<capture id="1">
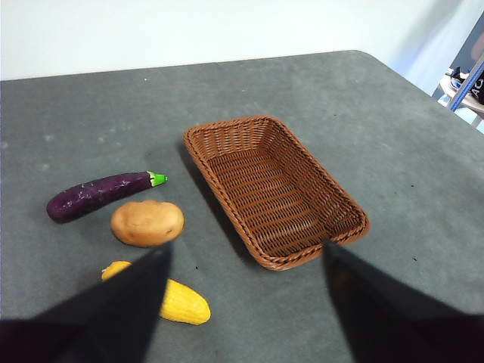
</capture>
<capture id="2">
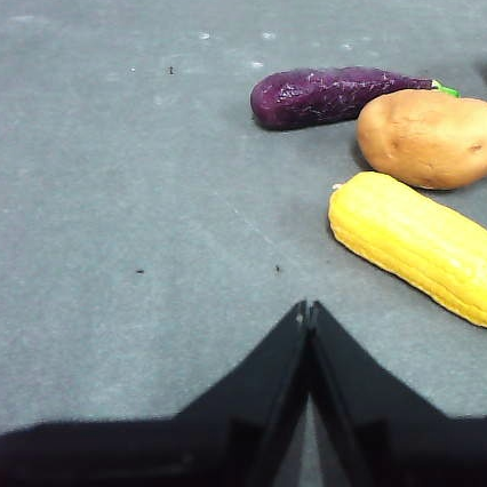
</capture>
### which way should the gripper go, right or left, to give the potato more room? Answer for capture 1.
right

